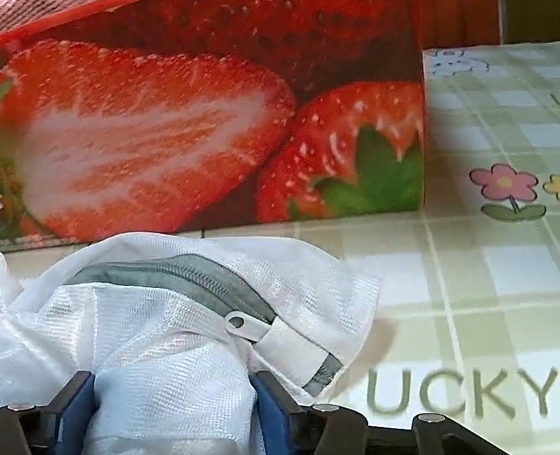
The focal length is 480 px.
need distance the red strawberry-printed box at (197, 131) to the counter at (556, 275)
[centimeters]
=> About 18 cm.
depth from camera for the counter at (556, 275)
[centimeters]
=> 20 cm from the camera.
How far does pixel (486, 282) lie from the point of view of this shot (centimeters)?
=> Around 20 cm.
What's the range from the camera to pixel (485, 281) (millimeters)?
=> Somewhere near 204 mm.
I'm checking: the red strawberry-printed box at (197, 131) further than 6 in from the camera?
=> Yep.
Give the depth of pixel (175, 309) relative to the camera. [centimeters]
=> That's 13 cm.
